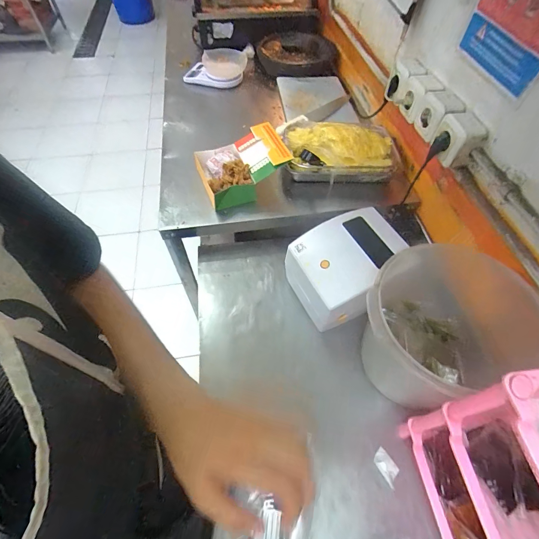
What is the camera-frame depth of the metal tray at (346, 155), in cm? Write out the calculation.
Edges: (289, 150), (395, 152)
Physical size parallel to the image plane: about 28.3 cm
Size in the image = sqrt((395 - 289)^2 + (152 - 150)^2) = 106 px
Focal length: about 310 px
Depth = focal length * physical size / size in the image = 310 * 28.3 / 106 = 82.8 cm
